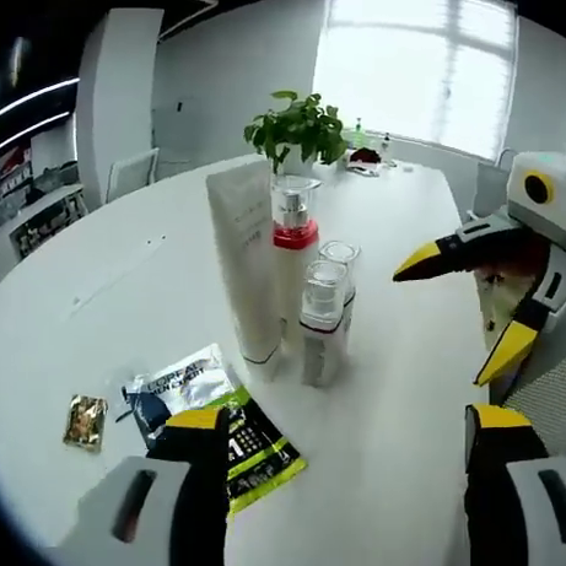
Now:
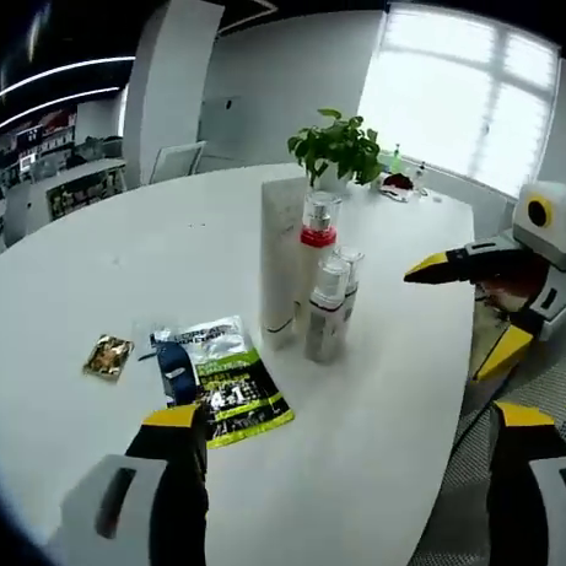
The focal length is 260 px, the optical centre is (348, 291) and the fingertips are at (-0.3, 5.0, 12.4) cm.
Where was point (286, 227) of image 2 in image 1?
[252, 234]
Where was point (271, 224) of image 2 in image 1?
[231, 229]
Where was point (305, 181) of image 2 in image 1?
[264, 167]
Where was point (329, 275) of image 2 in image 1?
[321, 288]
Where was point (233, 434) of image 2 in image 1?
[243, 497]
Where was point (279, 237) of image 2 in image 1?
[244, 246]
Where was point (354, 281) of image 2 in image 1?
[351, 286]
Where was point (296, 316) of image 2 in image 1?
[284, 335]
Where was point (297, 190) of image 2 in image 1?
[257, 180]
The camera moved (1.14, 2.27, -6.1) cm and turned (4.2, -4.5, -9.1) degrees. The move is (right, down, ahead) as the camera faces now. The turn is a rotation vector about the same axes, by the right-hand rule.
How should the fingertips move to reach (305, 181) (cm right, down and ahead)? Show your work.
Same point in image 1: (264, 167)
Lens distortion: too large to triangulate
Estimated depth ≈ 22.2 cm
Right of the camera ≈ -4.0 cm
Down from the camera ≈ -10.2 cm
From the fingertips = (right, down, depth) - fingertips = (-4.0, -10.2, 22.2) - (-0.3, 5.0, 12.4) = (-3.7, -15.2, 9.8) cm
If I closed now, would that point be between the fingertips? no
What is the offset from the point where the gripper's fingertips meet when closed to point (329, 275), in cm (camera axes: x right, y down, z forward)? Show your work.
Same point in image 1: (321, 288)
Lens distortion: small
Corrected for the turn = (321, 288) rotated by (-4.2, 4.5, 9.1) degrees = (341, 304)
Shift in y = 304 - 275 = 29 px
Pixels from centre = 304 - 291 = 13 px
Depth = (focal length × move down - pixels from centre × move ahead) / shift = (260 × 2.27 - 13 × (-6.1)) / 29 = (590.2 - (-79.3)) / 29 = 669.5 / 29 = 23.1 cm
Right of the camera = (x - centre x) × depth / focal length = (329 - 348) × 23.1 / 260 = -1.7 cm
Down from the camera = (y - centre y) × depth / focal length = (275 - 291) × 23.1 / 260 = -1.4 cm
From the fingertips = (right, down, depth) - fingertips = (-1.7, -1.4, 23.1) - (-0.3, 5.0, 12.4) = (-1.4, -6.4, 10.7) cm
If I closed now, would that point be between the fingertips? no
